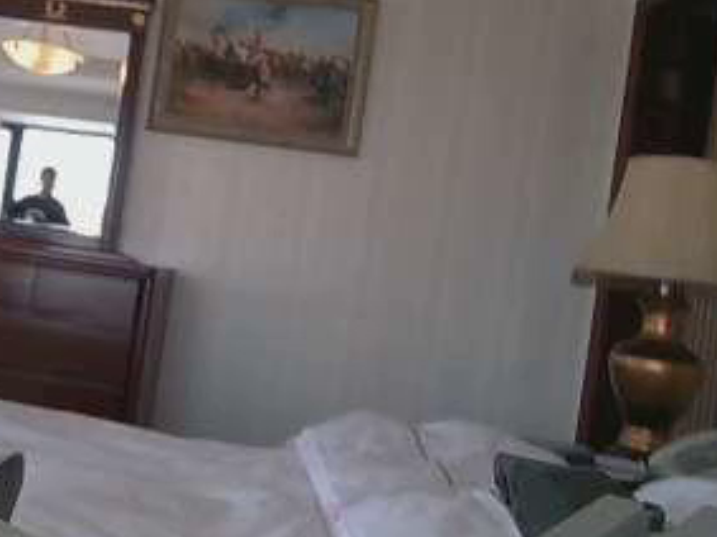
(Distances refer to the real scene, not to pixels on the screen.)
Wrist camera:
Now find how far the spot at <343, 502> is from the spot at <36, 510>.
0.4 m

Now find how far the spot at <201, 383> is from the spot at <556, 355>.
1.3 m

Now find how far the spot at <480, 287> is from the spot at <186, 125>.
1.2 m

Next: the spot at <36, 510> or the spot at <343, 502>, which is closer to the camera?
the spot at <36, 510>

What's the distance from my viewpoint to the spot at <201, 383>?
3.7 m

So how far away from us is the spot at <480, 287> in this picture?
3.7 m

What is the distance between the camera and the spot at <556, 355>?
3.7 m

